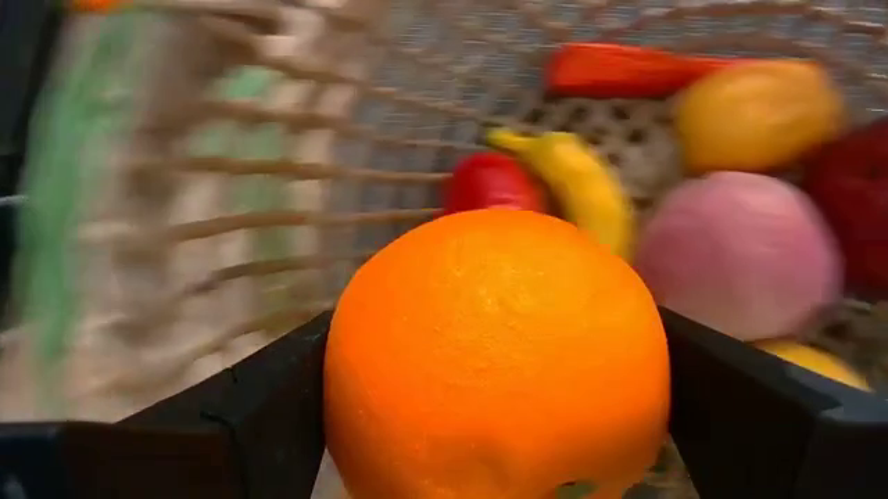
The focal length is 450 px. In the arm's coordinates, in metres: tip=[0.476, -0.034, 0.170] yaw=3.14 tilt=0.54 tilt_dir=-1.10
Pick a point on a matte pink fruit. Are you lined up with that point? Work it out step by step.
Matte pink fruit: pixel (740, 252)
Spot straight below the gripper: (496, 325)
Error right in the picture: about 0.081 m
Error up in the picture: about 0.025 m
Picture right, in the arm's axes = (cos(yaw), sin(yaw)) = (cos(3.14), sin(3.14)) = (-1.000, 0.002)
Picture up, in the arm's axes = (-sin(yaw), cos(yaw)) = (-0.002, -1.000)
Move = error right * picture right + error up * picture up = 0.081 * (-1.000, 0.002) + 0.025 * (-0.002, -1.000) = (-0.081, -0.025) m
Target = tip + move = (0.476, -0.034) + (-0.081, -0.025) = (0.395, -0.059) m
Length of the move = sqrt((-0.081)^2 + (-0.025)^2) = 0.085 m
Lined up (within 0.02 m)? 0.085 >= 0.02, so no
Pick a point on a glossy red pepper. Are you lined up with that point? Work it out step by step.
Glossy red pepper: pixel (484, 180)
Spot straight below the gripper: (496, 325)
Error right in the picture: about -0.026 m
Error up in the picture: about 0.069 m
Picture right, in the arm's axes = (cos(yaw), sin(yaw)) = (cos(3.14), sin(3.14)) = (-1.000, 0.002)
Picture up, in the arm's axes = (-sin(yaw), cos(yaw)) = (-0.002, -1.000)
Move = error right * picture right + error up * picture up = -0.026 * (-1.000, 0.002) + 0.069 * (-0.002, -1.000) = (0.026, -0.069) m
Target = tip + move = (0.476, -0.034) + (0.026, -0.069) = (0.502, -0.103) m
Length of the move = sqrt(0.026^2 + (-0.069)^2) = 0.074 m
Lined up (within 0.02 m)? 0.074 >= 0.02, so no
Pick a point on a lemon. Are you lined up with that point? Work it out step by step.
Lemon: pixel (758, 114)
Spot straight below the gripper: (496, 325)
Error right in the picture: about 0.103 m
Error up in the picture: about 0.091 m
Picture right, in the arm's axes = (cos(yaw), sin(yaw)) = (cos(3.14), sin(3.14)) = (-1.000, 0.002)
Picture up, in the arm's axes = (-sin(yaw), cos(yaw)) = (-0.002, -1.000)
Move = error right * picture right + error up * picture up = 0.103 * (-1.000, 0.002) + 0.091 * (-0.002, -1.000) = (-0.103, -0.091) m
Target = tip + move = (0.476, -0.034) + (-0.103, -0.091) = (0.373, -0.125) m
Length of the move = sqrt((-0.103)^2 + (-0.091)^2) = 0.137 m
Lined up (within 0.02 m)? 0.137 >= 0.02, so no
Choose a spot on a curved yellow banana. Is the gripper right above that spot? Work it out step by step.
Curved yellow banana: pixel (576, 180)
Spot straight below the gripper: (496, 325)
Error right in the picture: about 0.021 m
Error up in the picture: about 0.068 m
Picture right, in the arm's axes = (cos(yaw), sin(yaw)) = (cos(3.14), sin(3.14)) = (-1.000, 0.002)
Picture up, in the arm's axes = (-sin(yaw), cos(yaw)) = (-0.002, -1.000)
Move = error right * picture right + error up * picture up = 0.021 * (-1.000, 0.002) + 0.068 * (-0.002, -1.000) = (-0.021, -0.068) m
Target = tip + move = (0.476, -0.034) + (-0.021, -0.068) = (0.455, -0.102) m
Length of the move = sqrt((-0.021)^2 + (-0.068)^2) = 0.071 m
Lined up (within 0.02 m)? 0.071 >= 0.02, so no
